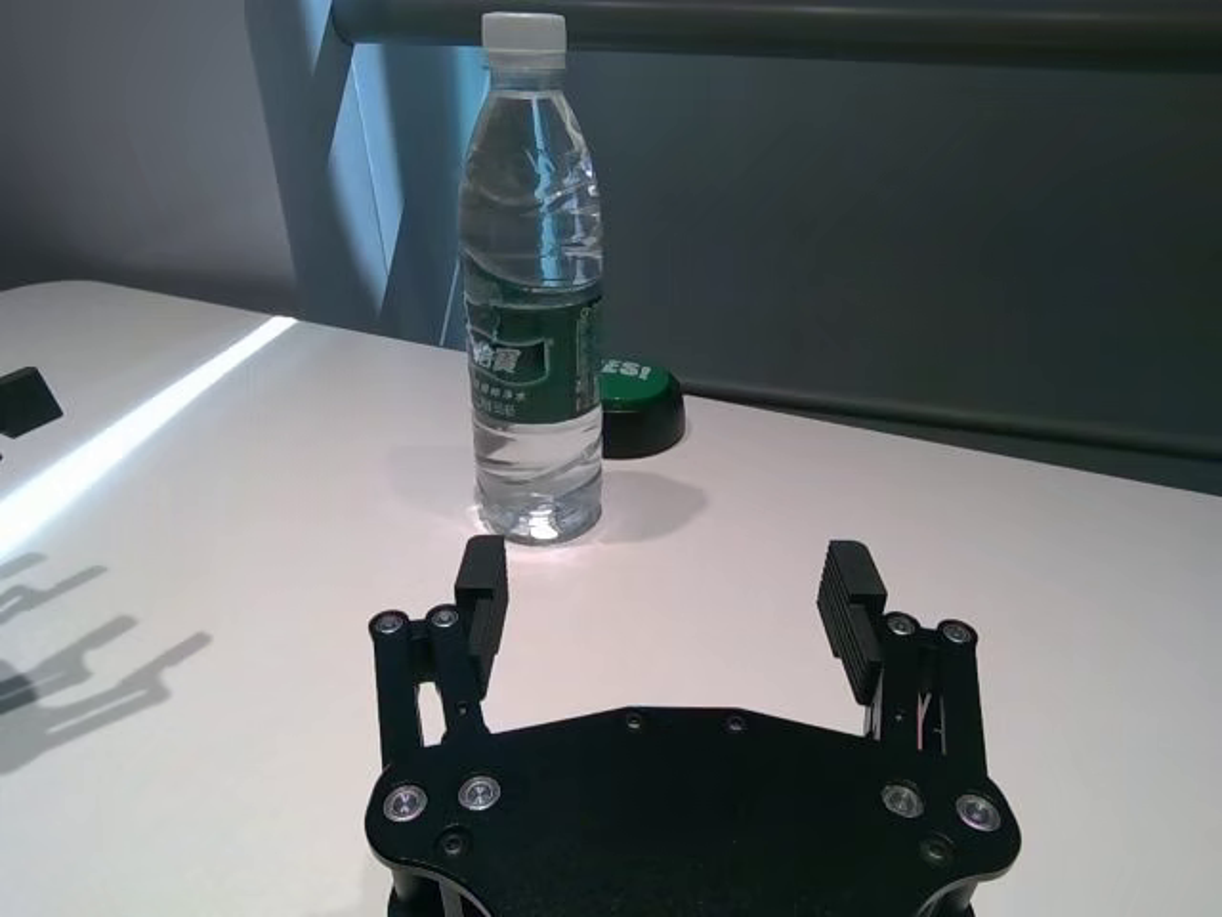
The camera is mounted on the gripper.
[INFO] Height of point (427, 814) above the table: 13.1 centimetres
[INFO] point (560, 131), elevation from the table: 18.5 centimetres
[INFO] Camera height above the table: 21.9 centimetres
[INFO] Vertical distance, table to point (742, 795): 13.0 centimetres
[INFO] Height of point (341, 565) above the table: 0.0 centimetres
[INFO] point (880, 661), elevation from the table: 12.1 centimetres
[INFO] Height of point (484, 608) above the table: 11.9 centimetres
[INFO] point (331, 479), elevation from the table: 0.0 centimetres
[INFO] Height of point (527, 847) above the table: 13.1 centimetres
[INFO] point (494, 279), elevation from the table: 13.2 centimetres
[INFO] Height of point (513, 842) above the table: 13.1 centimetres
